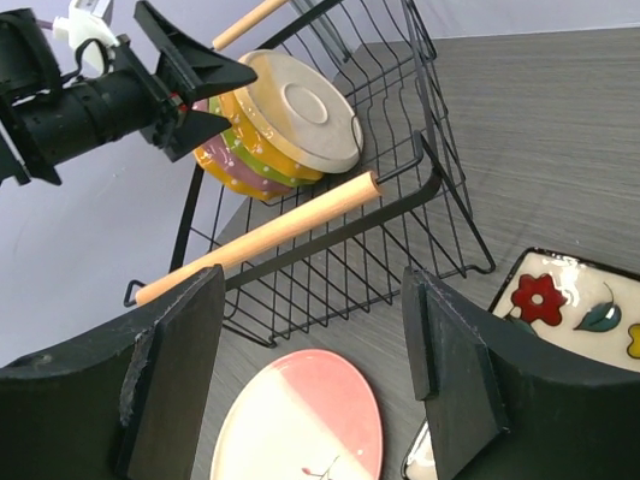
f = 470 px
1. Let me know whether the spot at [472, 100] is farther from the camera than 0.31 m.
Yes
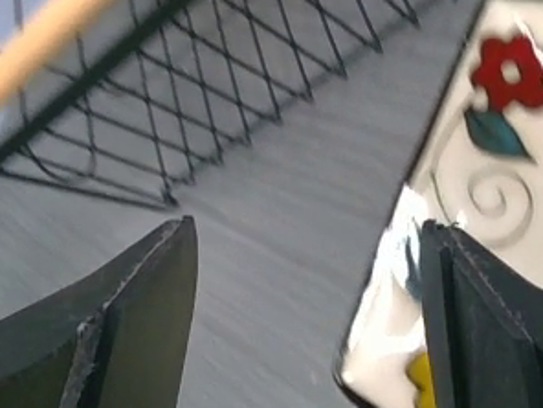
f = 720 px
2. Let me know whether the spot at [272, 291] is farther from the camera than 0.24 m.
Yes
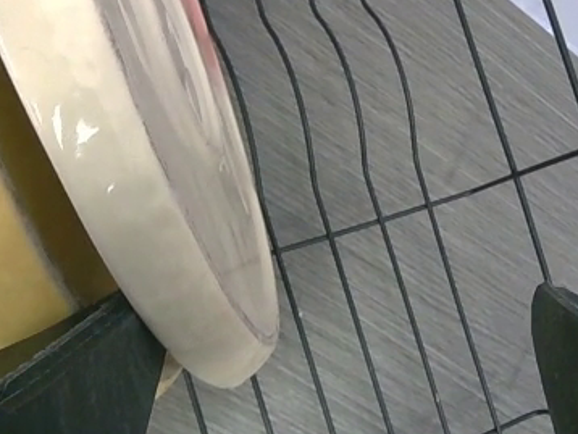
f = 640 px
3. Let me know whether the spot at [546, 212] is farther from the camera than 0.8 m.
No
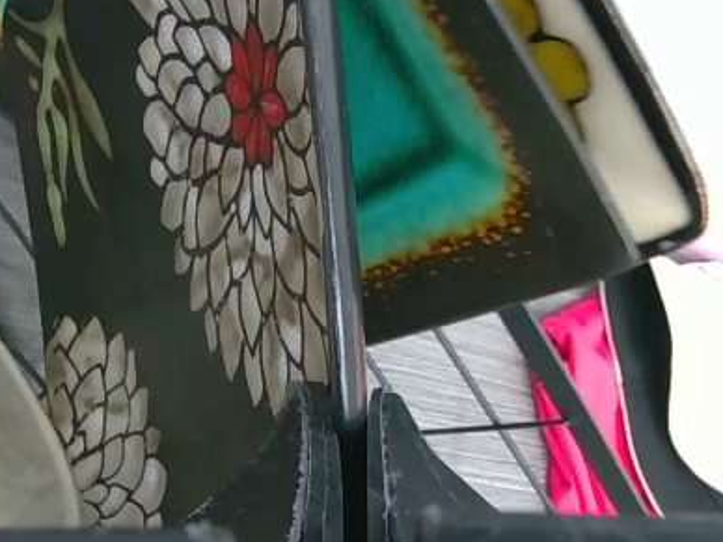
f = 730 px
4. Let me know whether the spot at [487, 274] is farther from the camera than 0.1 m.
Yes
